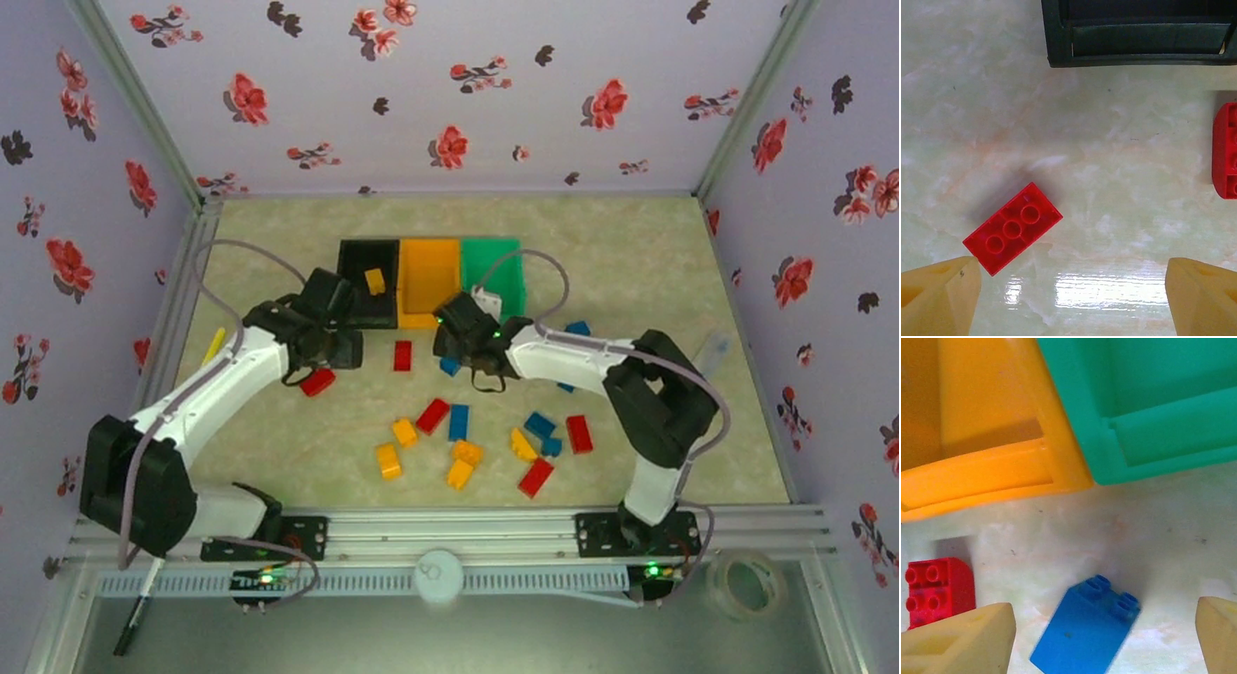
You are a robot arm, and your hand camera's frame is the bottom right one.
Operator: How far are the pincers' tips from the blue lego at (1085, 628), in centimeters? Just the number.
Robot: 3
